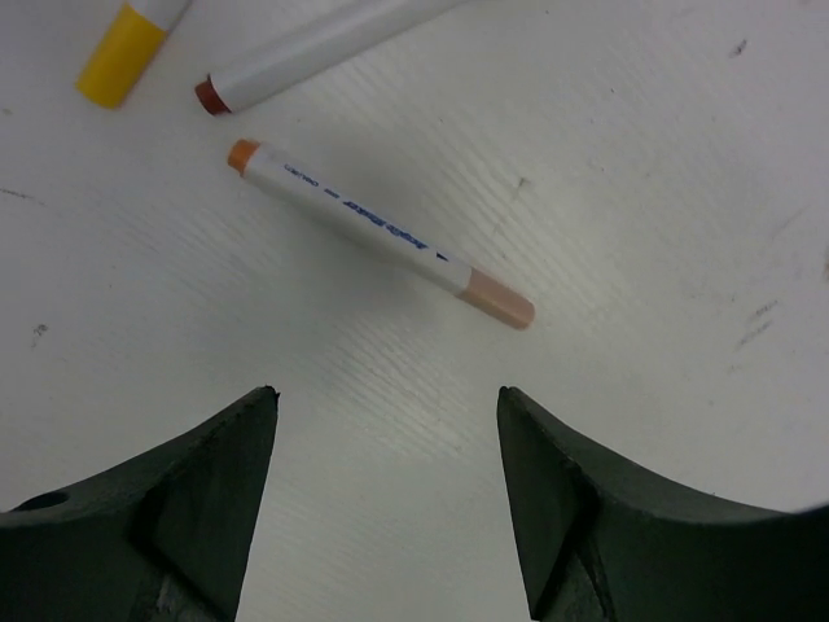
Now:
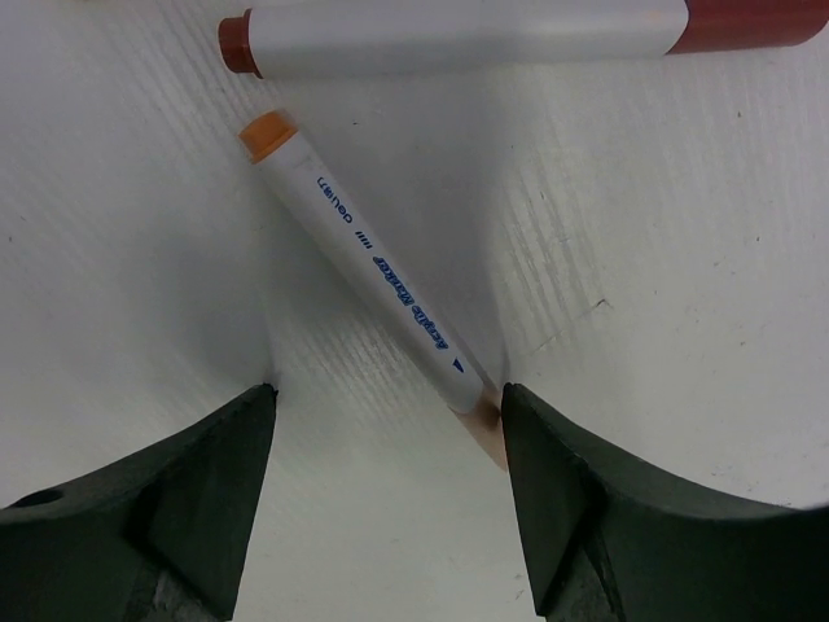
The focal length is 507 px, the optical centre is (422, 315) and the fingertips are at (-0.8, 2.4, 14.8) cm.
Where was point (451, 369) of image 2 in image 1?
[437, 262]
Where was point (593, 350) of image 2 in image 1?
[535, 221]
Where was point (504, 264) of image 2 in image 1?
[438, 180]
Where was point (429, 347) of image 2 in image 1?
[412, 253]
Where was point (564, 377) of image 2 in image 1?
[524, 252]
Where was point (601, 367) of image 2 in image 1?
[548, 233]
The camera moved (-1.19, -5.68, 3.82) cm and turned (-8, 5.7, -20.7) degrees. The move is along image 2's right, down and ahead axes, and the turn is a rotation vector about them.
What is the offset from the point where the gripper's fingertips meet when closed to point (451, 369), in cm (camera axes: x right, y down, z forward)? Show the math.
Match in image 1: (437, 262)
Lens distortion: small
Corrected for the turn = (437, 262) rotated by (8, -5.7, 20.7) degrees = (418, 190)
Parallax in y = 190 - 369 = -179 px
Pixels from centre = 190 - 315 = -125 px
Depth = (focal length × move down - pixels from centre × move ahead) / parallax = (507 × (-5.68) - (-125) × 3.82) / (-179) = (-2879.76 - (-477.5)) / (-179) = -2402.26 / (-179) = 13.4 cm
Right of the camera = (x - centre x) × depth / focal length = (451 - 422) × 13.4 / 507 = 0.8 cm
Down from the camera = (y - centre y) × depth / focal length = (369 - 315) × 13.4 / 507 = 1.4 cm
Offset = (right, down, depth) - fingertips = (0.8, 1.4, 13.4) - (-0.8, 2.4, 14.8) = (1.6, -1.0, -1.4) cm
Between the fingers? maybe
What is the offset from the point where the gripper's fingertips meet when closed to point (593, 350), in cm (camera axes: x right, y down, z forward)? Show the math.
Match in image 1: (535, 221)
Lens distortion: small
Corrected for the turn = (535, 221) rotated by (8, -5.7, 20.7) degrees = (525, 188)
Parallax in y = 188 - 350 = -162 px
Pixels from centre = 188 - 315 = -127 px
Depth = (focal length × move down - pixels from centre × move ahead) / parallax = (507 × (-5.68) - (-127) × 3.82) / (-162) = (-2879.76 - (-485.14)) / (-162) = -2394.62 / (-162) = 14.8 cm
Right of the camera = (x - centre x) × depth / focal length = (593 - 422) × 14.8 / 507 = 5.0 cm
Down from the camera = (y - centre y) × depth / focal length = (350 - 315) × 14.8 / 507 = 1.0 cm
Offset = (right, down, depth) - fingertips = (5.0, 1.0, 14.8) - (-0.8, 2.4, 14.8) = (5.8, -1.4, 0.0) cm
Between the fingers? no
